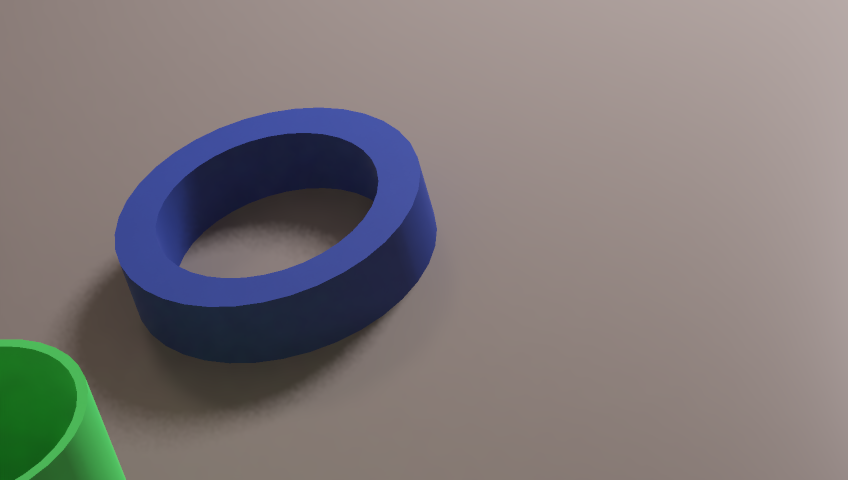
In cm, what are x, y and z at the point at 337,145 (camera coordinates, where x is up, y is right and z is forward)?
(3.2, -2.9, 101.6)

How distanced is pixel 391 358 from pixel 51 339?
0.407 ft

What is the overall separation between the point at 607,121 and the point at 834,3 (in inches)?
3.69

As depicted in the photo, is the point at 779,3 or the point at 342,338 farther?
the point at 779,3

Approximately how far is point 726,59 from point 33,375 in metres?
0.309

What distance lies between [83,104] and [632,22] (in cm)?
20.6

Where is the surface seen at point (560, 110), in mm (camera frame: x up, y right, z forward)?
(45, 47, 1037)

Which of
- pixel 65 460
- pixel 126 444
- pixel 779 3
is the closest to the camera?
pixel 65 460

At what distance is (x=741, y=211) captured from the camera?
0.970m

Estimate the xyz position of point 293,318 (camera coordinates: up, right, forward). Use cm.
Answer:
(-2.5, -4.1, 95.6)

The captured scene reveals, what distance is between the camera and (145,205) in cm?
100.8

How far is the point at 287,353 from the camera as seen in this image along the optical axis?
96.4 centimetres

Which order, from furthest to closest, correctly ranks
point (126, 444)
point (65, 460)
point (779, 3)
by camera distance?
point (779, 3) > point (126, 444) > point (65, 460)

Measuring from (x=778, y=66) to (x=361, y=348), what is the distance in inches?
7.16

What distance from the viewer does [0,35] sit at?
1.162m

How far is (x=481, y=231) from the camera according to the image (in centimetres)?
99.4

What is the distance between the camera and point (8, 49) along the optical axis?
1.153 meters

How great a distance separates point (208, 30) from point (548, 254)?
21.3 cm

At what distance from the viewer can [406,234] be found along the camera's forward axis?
0.970 meters

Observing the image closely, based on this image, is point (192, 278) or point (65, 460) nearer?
point (65, 460)

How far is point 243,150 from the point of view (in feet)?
3.361

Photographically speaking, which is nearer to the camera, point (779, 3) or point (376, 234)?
point (376, 234)

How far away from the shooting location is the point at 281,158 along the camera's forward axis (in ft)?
3.373
